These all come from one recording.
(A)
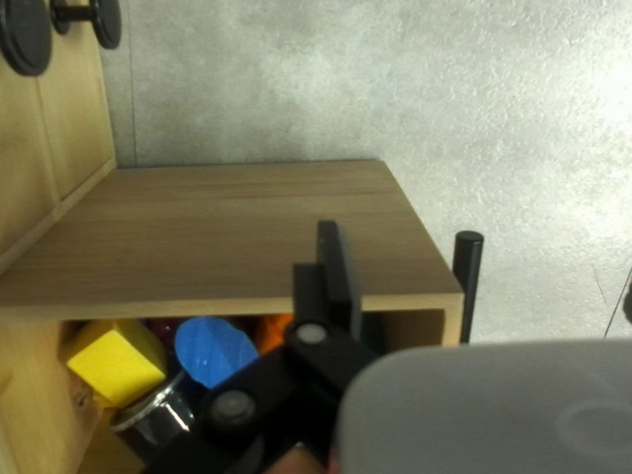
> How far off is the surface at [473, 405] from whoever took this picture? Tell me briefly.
About 76 millimetres from the camera.
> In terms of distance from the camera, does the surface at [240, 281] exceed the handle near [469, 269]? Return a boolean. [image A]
False
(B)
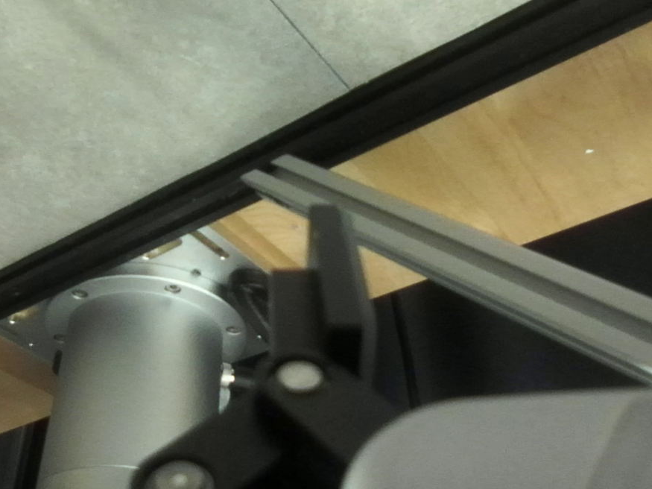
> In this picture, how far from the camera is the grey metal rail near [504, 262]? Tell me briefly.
It's about 270 millimetres away.
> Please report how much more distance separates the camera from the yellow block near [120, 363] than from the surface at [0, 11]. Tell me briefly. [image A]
Depth difference is 113 millimetres.
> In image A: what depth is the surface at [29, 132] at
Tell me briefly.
It's roughly 195 millimetres from the lens.
